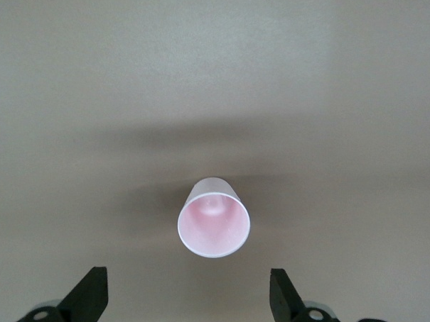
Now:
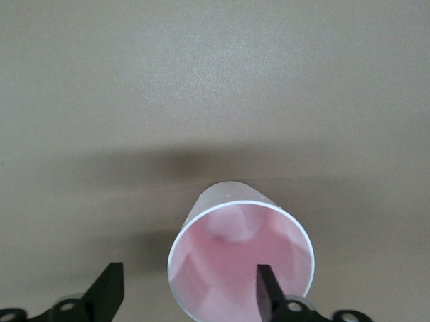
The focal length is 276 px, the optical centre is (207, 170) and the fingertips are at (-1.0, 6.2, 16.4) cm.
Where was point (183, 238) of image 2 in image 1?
[185, 210]
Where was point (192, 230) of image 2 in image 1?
[190, 204]
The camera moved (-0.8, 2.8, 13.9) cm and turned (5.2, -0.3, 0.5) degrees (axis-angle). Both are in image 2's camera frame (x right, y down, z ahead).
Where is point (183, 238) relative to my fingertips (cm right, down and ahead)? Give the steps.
Same point in image 1: (185, 210)
Lens distortion: small
Corrected for the turn = (185, 210) rotated by (-5.2, 0.3, -0.5) degrees = (187, 236)
Parallax in x = 187 - 183 = 4 px, too small to triangulate
Depth by eye ~ 16.8 cm
Right of the camera = (x - centre x) * depth / focal length = (183 - 207) * 16.8 / 276 = -1.5 cm
Down from the camera = (y - centre y) * depth / focal length = (238 - 170) * 16.8 / 276 = 4.1 cm
From the fingertips = (right, down, depth) - fingertips = (-1.5, 4.1, 16.8) - (-1.0, 6.2, 16.4) = (-0.5, -2.1, 0.4) cm
Between the fingers? no
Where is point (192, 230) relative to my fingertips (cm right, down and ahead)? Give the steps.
Same point in image 1: (190, 204)
Lens distortion: small
Corrected for the turn = (190, 204) rotated by (-5.2, 0.3, -0.5) degrees = (192, 230)
Parallax in x = 192 - 192 = 0 px, too small to triangulate
Depth by eye ~ 20.3 cm
Right of the camera = (x - centre x) * depth / focal length = (192 - 207) * 20.3 / 276 = -1.1 cm
Down from the camera = (y - centre y) * depth / focal length = (230 - 170) * 20.3 / 276 = 4.4 cm
From the fingertips = (right, down, depth) - fingertips = (-1.1, 4.4, 20.3) - (-1.0, 6.2, 16.4) = (-0.1, -1.8, 3.9) cm
Between the fingers? no
